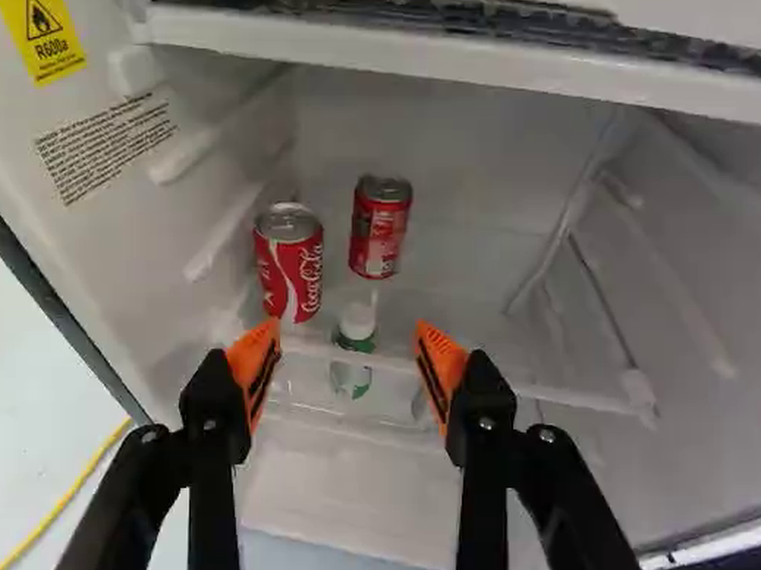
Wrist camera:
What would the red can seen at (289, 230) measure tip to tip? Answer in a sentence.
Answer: Measured along its longest side, the red can seen at (289, 230) is about 110 mm.
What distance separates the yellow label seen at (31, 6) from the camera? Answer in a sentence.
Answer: The yellow label seen at (31, 6) lies at roughly 128 mm from the camera.
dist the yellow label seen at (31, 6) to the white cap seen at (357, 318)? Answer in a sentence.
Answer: The 3D distance between the yellow label seen at (31, 6) and the white cap seen at (357, 318) comes to 328 mm.
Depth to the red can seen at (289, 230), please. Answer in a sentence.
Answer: Seen from the camera, the red can seen at (289, 230) lies at a depth of 286 mm.
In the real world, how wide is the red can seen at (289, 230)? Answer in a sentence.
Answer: The red can seen at (289, 230) has a width of 55 mm.
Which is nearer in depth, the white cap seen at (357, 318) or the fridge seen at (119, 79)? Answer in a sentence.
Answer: Between the white cap seen at (357, 318) and the fridge seen at (119, 79), the one that comes first in depth is the fridge.
